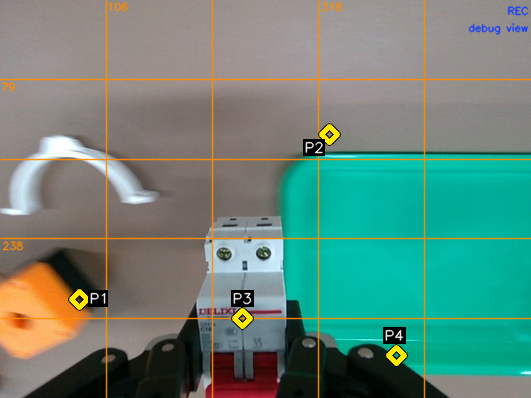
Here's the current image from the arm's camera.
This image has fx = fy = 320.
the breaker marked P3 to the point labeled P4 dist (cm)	32.8
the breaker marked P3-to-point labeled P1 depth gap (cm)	22.2
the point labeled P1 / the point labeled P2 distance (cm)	32.3
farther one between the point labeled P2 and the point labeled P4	point labeled P4
